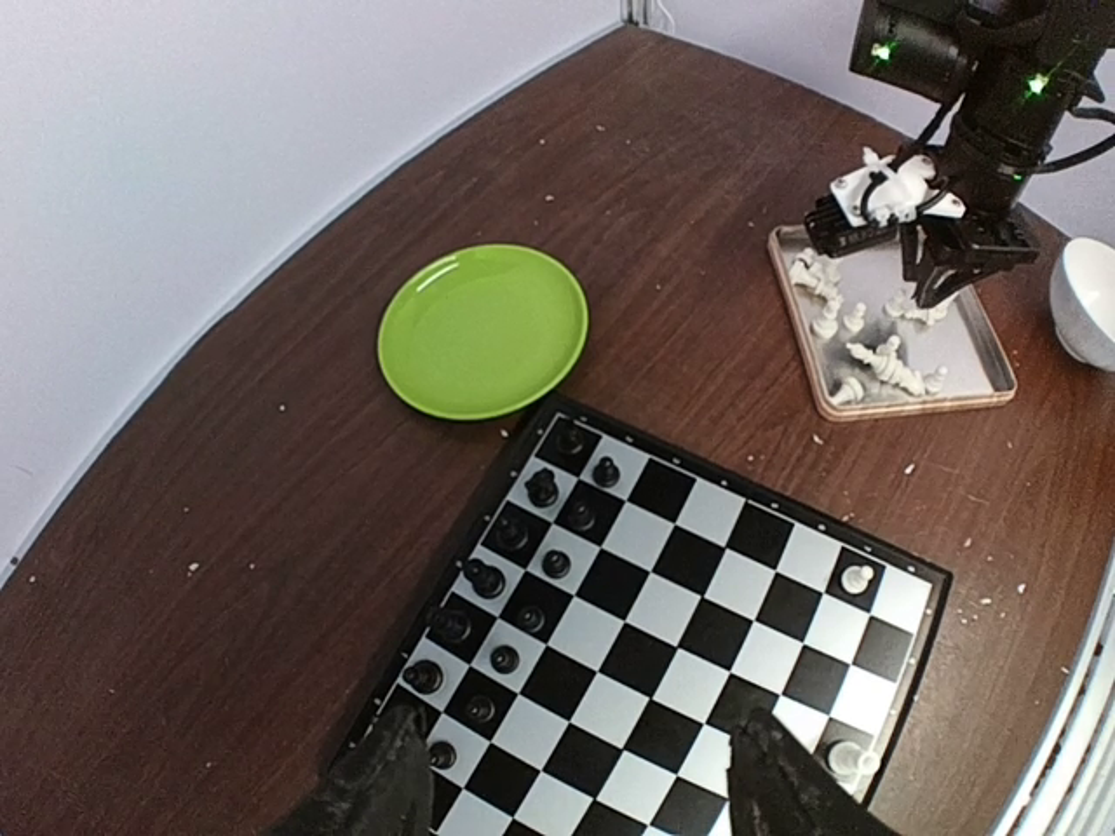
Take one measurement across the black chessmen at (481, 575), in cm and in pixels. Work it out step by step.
Actual size ≈ 2.6 cm
Opposite edges: (467, 561), (499, 593)
Apparent size = √((499 − 467)² + (593 − 561)²) = 45 px
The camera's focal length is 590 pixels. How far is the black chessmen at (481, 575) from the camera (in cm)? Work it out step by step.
Depth = focal length × actual size / apparent size = 590 × 2.6 / 45 = 34.1 cm
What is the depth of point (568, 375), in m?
0.399
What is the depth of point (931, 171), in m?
0.286
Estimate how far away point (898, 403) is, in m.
0.357
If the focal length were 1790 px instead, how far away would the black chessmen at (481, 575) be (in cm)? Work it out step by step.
Depth = focal length × actual size / apparent size = 1790 × 2.6 / 45 = 103.4 cm
